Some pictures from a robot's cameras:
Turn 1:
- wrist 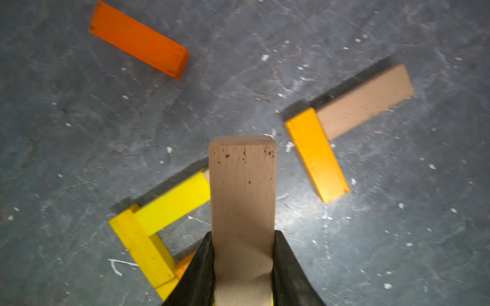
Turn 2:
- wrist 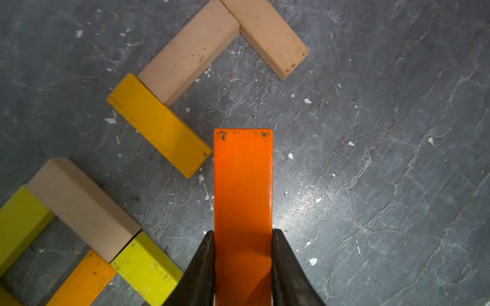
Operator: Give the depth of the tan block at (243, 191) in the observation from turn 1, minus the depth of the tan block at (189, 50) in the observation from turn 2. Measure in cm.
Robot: -6.4 centimeters
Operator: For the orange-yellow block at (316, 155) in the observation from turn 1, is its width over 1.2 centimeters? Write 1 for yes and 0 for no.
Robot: 1
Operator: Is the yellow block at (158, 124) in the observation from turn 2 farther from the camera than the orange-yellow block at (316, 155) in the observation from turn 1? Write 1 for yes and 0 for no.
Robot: 0
